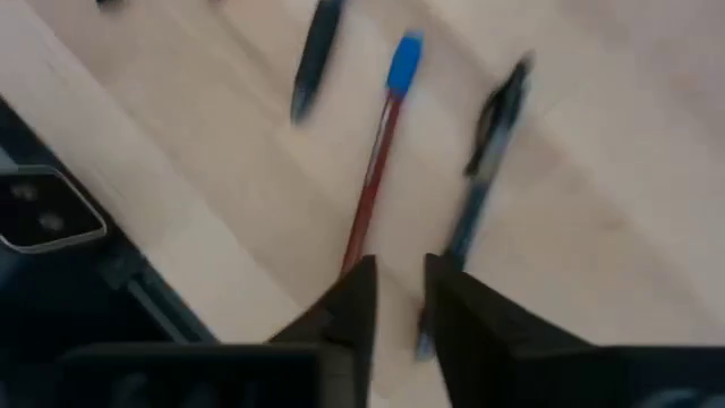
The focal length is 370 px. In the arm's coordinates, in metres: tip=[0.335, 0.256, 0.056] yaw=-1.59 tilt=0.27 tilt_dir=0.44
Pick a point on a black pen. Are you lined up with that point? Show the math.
Black pen: at (482, 170)
Spot straight below the gripper: (404, 233)
Offset right in the picture ~ 0.032 m
Offset up in the picture ~ 0.029 m
Picture right, in the arm's axes = (cos(yaw), sin(yaw)) = (cos(-1.59), sin(-1.59)) = (-0.019, -1.000)
Picture up, in the arm's axes = (-sin(yaw), cos(yaw)) = (1.000, -0.019)
Move = offset right * picture right + offset up * picture up = 0.032 * (-0.019, -1.000) + 0.029 * (1.000, -0.019) = (0.028, -0.033) m
Target = tip + move = (0.335, 0.256) + (0.028, -0.033) = (0.363, 0.223) m
Length of the move = sqrt(0.028**2 + (-0.033)**2) = 0.043 m
Lined up (within 0.02 m)? 0.043 >= 0.02, so no
